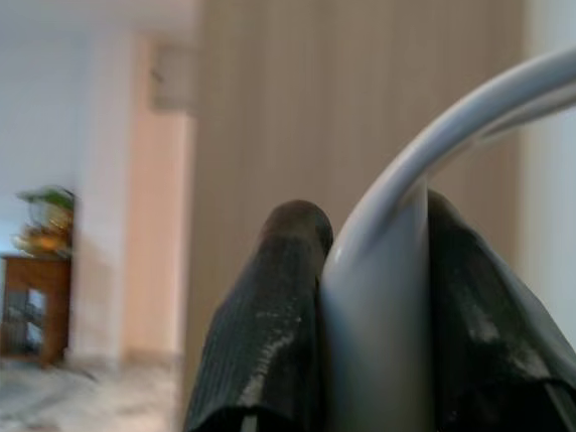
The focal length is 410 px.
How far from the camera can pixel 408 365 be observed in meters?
0.062

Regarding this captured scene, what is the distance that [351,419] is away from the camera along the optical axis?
0.208 feet

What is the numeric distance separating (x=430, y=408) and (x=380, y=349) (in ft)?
0.043

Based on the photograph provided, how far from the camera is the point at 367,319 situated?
0.062 m

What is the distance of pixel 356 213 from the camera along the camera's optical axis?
6.4 cm

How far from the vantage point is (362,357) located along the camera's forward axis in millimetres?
62

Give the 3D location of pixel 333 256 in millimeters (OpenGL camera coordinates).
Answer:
(7, -6, -64)

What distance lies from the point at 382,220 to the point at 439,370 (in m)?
0.024

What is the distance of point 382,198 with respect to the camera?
6.1 cm

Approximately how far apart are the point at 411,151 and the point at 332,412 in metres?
0.042

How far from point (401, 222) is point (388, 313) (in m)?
0.014

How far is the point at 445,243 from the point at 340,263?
0.019 m

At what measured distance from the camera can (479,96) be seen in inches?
2.35

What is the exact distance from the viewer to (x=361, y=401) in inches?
2.47

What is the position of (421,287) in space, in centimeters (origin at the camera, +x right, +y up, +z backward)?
(2.1, -1.1, -6.4)

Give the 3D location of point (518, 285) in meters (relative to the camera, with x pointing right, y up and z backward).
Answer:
(0.034, -0.010, -0.060)

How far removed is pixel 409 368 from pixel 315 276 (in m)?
0.020

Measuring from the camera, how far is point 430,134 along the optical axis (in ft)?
0.201
